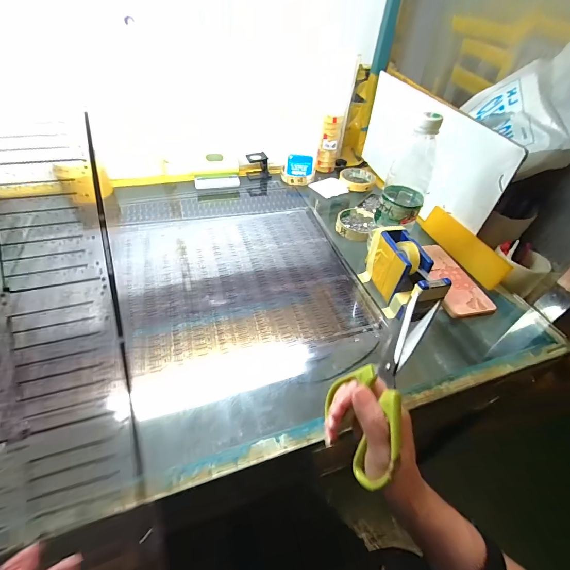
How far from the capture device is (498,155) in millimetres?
462

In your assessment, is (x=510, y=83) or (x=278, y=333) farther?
(x=510, y=83)

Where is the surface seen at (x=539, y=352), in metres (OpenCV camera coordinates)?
(0.356, 0.095, 0.422)

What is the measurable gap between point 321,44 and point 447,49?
0.324m

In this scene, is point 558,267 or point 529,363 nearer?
point 529,363

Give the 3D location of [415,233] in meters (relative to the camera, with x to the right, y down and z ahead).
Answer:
(0.272, -0.107, 0.631)

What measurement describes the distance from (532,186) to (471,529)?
0.537 m

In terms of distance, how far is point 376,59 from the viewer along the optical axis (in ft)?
2.283

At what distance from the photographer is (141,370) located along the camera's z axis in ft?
1.162

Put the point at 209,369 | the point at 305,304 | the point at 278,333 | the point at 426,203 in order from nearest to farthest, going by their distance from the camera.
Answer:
the point at 209,369 → the point at 278,333 → the point at 305,304 → the point at 426,203

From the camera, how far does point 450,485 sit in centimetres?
60.5

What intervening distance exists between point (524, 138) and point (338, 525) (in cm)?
65.2

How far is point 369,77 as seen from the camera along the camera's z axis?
0.728 m

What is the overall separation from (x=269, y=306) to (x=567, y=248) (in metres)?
0.507

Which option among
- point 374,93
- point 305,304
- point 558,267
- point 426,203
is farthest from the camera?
point 374,93

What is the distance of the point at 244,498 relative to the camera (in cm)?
43.0

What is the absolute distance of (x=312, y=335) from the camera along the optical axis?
0.413 metres

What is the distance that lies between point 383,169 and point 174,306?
623mm

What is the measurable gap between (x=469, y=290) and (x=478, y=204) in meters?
0.154

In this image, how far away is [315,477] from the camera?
43.1 cm

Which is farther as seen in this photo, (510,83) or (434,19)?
(434,19)

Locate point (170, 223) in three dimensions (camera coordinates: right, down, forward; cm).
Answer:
(-21.8, -11.8, 57.6)

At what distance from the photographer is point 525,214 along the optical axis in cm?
54.5
